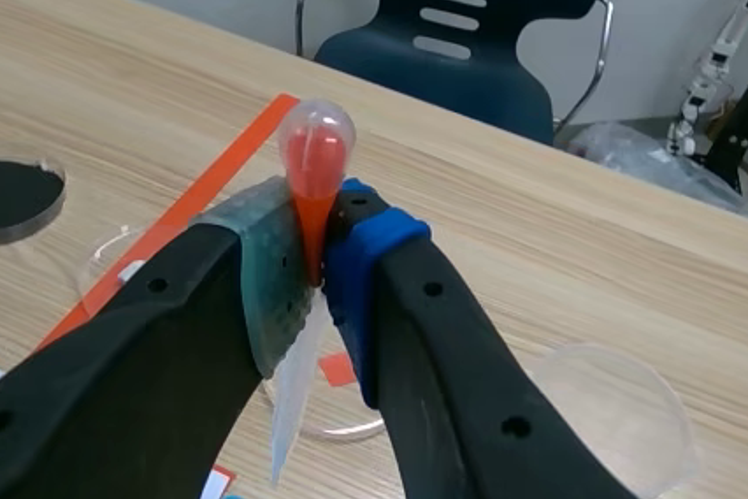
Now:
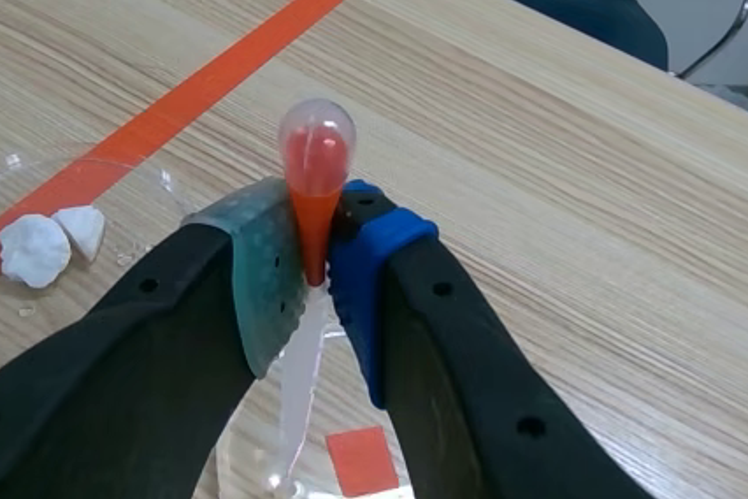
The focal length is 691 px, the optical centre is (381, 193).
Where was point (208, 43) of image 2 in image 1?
[211, 149]
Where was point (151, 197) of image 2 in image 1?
hidden
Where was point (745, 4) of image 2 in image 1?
[599, 61]
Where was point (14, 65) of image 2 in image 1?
[97, 177]
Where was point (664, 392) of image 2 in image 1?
[508, 322]
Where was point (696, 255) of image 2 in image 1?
[528, 245]
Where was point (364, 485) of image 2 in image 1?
[341, 381]
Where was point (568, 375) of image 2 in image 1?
hidden
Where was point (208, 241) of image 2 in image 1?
on the gripper
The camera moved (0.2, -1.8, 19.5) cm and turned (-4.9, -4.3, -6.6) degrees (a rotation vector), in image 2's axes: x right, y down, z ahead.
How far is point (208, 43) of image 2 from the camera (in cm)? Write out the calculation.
Same point in image 1: (211, 149)
Lens distortion: small
Corrected for the turn = (211, 149) rotated by (4.9, 4.3, 6.6) degrees = (273, 74)
Parallax in x = 273 - 208 = 65 px
Pixels from centre = 273 - 381 = -108 px
Depth = (focal length × move right - pixels from centre × move ahead) / parallax = (691 × 0.2 - (-108) × 19.5) / 65 = (138.2 - (-2106)) / 65 = 2244.2 / 65 = 34.5 cm
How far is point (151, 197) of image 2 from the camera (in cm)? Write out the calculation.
Same point in image 1: hidden, so can't triangulate
Depth ≈ 26.9 cm
